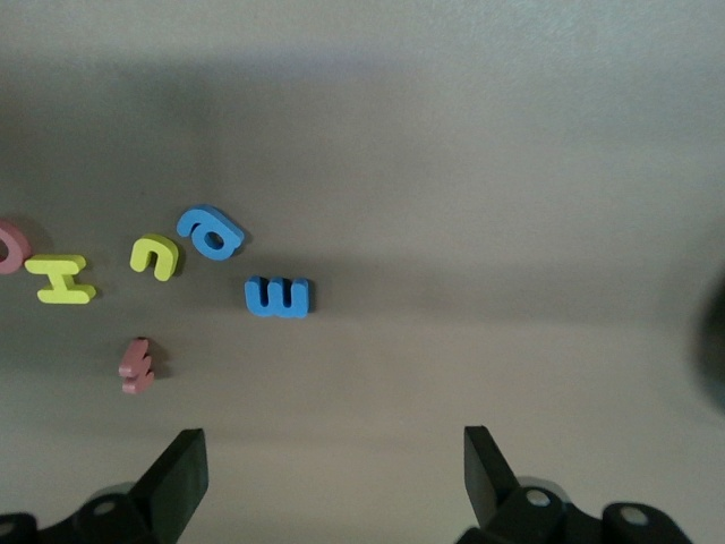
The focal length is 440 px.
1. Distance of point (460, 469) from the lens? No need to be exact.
About 333 mm.
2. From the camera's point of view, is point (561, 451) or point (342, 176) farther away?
Point (561, 451).
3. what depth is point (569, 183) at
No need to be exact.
About 227 mm.
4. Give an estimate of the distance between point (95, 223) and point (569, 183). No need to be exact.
About 261 mm.
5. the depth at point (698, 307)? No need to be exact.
About 259 mm.
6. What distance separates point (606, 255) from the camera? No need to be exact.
About 246 mm.
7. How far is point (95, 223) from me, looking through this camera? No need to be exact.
About 248 mm.
